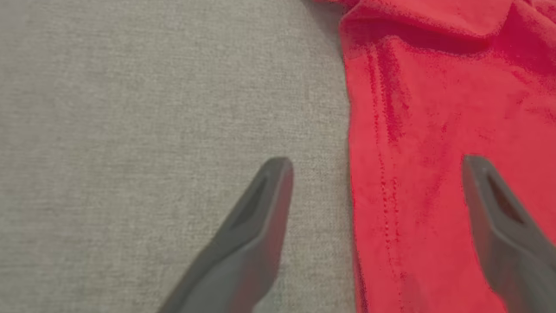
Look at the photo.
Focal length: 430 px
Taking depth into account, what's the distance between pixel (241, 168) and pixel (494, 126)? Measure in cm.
About 11.8 cm apart.
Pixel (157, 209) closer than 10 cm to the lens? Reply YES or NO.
NO
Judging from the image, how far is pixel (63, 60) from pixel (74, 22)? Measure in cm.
That's roughly 2.7 cm.
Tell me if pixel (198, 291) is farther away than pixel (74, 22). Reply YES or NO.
NO
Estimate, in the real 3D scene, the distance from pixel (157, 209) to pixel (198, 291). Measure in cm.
approx 8.9 cm
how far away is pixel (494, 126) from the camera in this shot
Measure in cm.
18.9 cm.
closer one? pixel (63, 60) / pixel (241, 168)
Pixel (241, 168) is closer to the camera.
